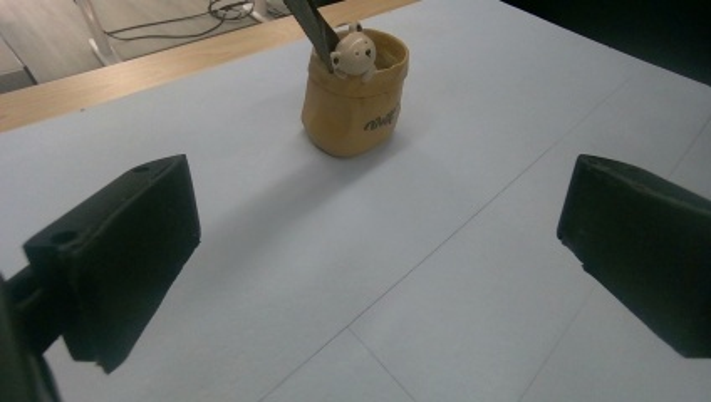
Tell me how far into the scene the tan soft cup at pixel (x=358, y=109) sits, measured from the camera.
Depth: 27.3 cm.
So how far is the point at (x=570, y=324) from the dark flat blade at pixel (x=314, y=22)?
It's about 25.0 cm.
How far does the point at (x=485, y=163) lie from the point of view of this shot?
Somewhere near 32.4 cm.
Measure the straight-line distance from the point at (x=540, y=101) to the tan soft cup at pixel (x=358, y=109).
Around 24.3 cm, point to point.
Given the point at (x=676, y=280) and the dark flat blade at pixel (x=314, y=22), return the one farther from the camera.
The dark flat blade at pixel (x=314, y=22), it's more distant.
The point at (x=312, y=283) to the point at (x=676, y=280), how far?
Around 19.2 cm.
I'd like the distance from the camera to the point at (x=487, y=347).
Somewhere near 21.4 cm.
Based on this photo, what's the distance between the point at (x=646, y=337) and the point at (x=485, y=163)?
Roughly 16.8 cm.
